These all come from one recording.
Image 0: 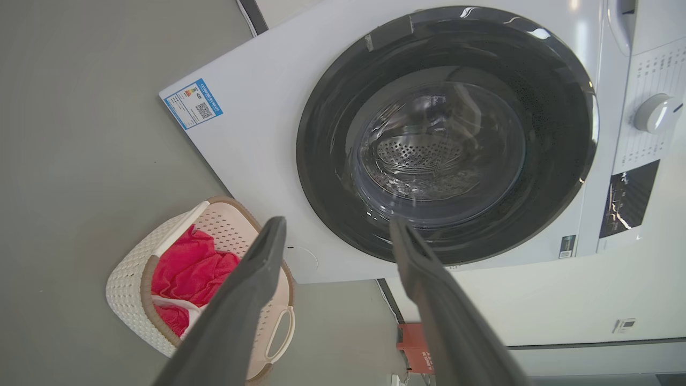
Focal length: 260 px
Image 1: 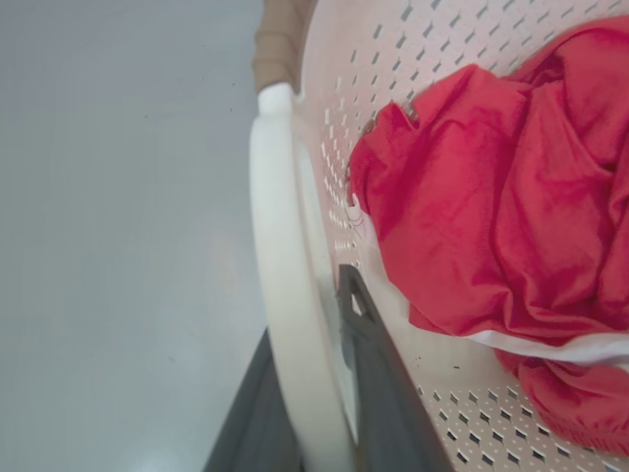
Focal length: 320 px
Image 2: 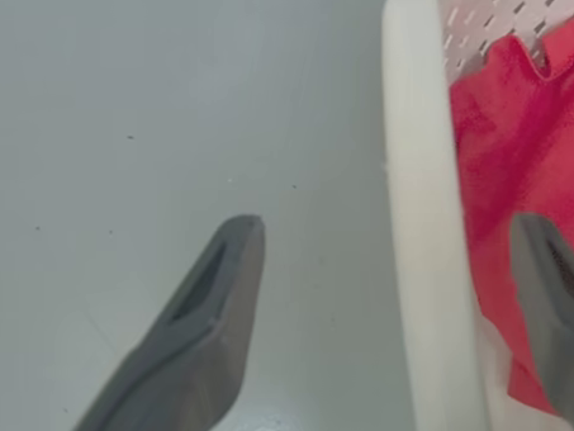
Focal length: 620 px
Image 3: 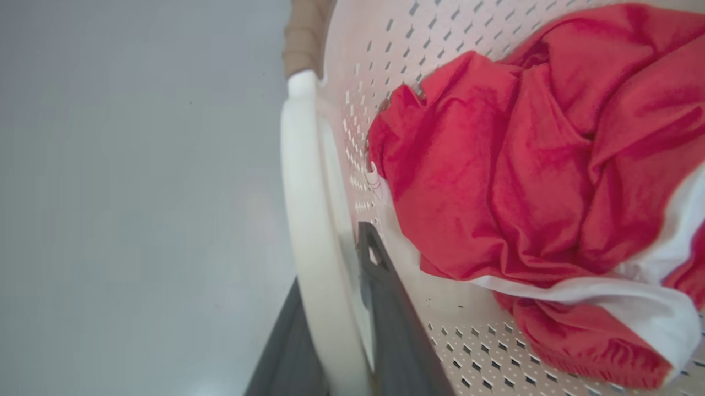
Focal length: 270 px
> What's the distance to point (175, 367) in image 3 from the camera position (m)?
around 0.221 m
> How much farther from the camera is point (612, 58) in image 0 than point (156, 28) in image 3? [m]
0.079 m
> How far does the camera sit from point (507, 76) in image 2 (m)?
around 0.221 m
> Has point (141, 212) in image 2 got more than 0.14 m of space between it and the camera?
yes
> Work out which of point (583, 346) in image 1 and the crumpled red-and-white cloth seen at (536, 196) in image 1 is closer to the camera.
point (583, 346) in image 1
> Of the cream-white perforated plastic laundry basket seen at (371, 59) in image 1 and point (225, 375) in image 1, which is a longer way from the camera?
point (225, 375) in image 1
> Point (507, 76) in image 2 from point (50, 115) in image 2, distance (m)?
around 0.181 m
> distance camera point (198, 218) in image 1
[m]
around 0.244 m
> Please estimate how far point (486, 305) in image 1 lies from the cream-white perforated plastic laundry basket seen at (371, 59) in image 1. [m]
around 0.140 m
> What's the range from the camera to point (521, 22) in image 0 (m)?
around 0.282 m
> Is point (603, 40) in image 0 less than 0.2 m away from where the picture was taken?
no
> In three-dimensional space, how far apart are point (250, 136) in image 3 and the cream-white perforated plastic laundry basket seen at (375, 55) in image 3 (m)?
around 0.121 m
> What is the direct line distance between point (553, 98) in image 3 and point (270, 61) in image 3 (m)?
around 0.192 m
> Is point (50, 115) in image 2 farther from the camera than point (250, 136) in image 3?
yes
